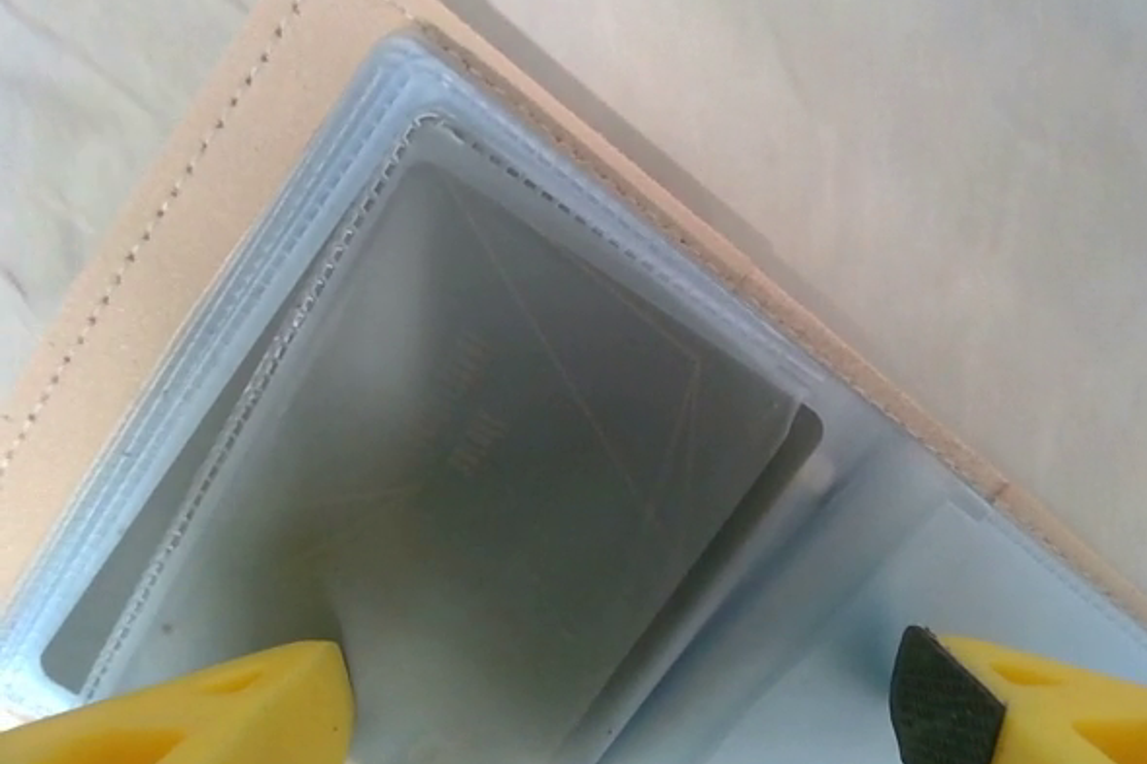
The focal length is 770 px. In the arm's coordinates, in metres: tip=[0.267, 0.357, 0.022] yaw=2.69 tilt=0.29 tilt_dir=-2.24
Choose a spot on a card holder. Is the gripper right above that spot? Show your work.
Card holder: pixel (177, 253)
Where the gripper would land: (622, 657)
Error right in the picture ≈ -0.052 m
Error up in the picture ≈ 0.052 m
Picture right, in the arm's axes = (cos(yaw), sin(yaw)) = (cos(2.69), sin(2.69)) = (-0.900, 0.436)
Picture up, in the arm's axes = (-sin(yaw), cos(yaw)) = (-0.436, -0.900)
Move = error right × picture right + error up × picture up = -0.052 × (-0.900, 0.436) + 0.052 × (-0.436, -0.900) = (0.024, -0.069) m
Target = tip + move = (0.267, 0.357) + (0.024, -0.069) = (0.291, 0.288) m
Length of the move = √(0.024² + (-0.069)²) = 0.073 m
Lined up (within 0.02 m)? 0.073 ≥ 0.02, so no
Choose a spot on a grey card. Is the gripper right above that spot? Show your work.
Grey card: pixel (488, 508)
Where the gripper would land: (622, 657)
Error right in the picture ≈ -0.016 m
Error up in the picture ≈ 0.021 m
Picture right, in the arm's axes = (cos(yaw), sin(yaw)) = (cos(2.69), sin(2.69)) = (-0.900, 0.436)
Picture up, in the arm's axes = (-sin(yaw), cos(yaw)) = (-0.436, -0.900)
Move = error right × picture right + error up × picture up = -0.016 × (-0.900, 0.436) + 0.021 × (-0.436, -0.900) = (0.005, -0.026) m
Target = tip + move = (0.267, 0.357) + (0.005, -0.026) = (0.272, 0.331) m
Length of the move = √(0.005² + (-0.026)²) = 0.026 m
Lined up (within 0.02 m)? 0.026 ≥ 0.02, so no
